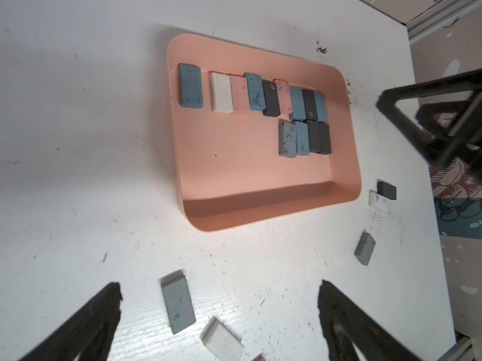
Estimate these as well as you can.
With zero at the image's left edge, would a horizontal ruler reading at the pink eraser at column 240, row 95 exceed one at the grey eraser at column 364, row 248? no
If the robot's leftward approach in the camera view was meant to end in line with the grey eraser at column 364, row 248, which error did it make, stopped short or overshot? overshot
